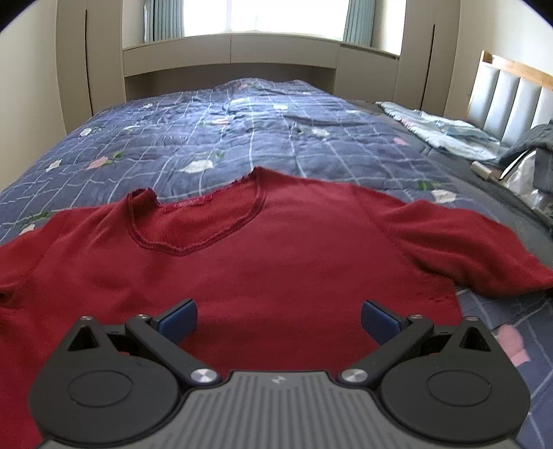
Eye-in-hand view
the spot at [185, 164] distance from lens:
0.374 m
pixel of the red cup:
no red cup in view
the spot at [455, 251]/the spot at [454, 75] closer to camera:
the spot at [455, 251]
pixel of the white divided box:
not in the image
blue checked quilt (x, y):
[242, 138]
